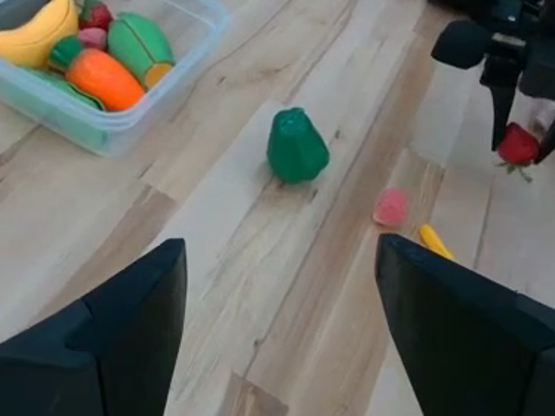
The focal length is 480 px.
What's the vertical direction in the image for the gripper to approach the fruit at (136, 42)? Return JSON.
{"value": "up"}

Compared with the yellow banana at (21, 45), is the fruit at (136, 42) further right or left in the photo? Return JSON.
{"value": "right"}

